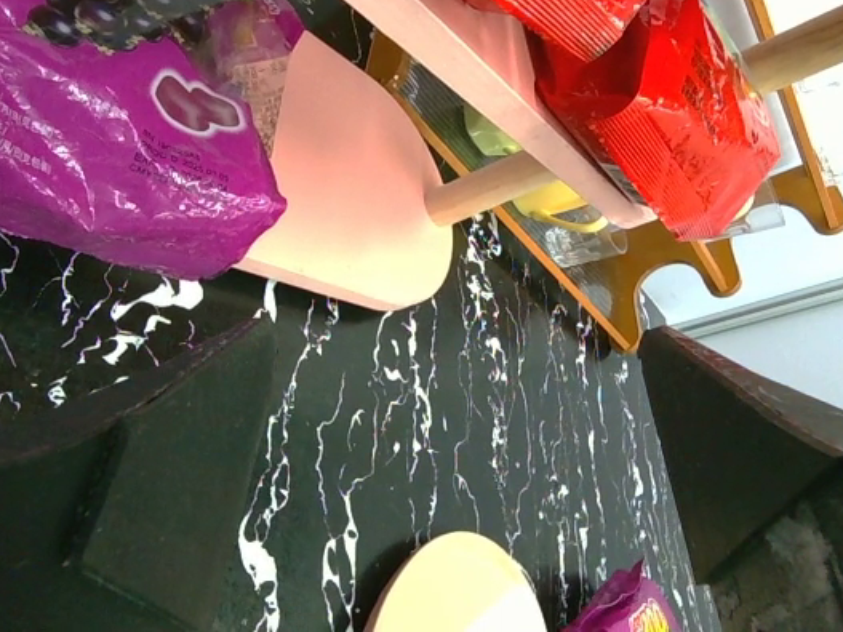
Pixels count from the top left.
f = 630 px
how far the purple candy bag at (120, 40) from gripper fingers
Report lengths in mm.
The purple candy bag at (120, 40) is 153mm away.
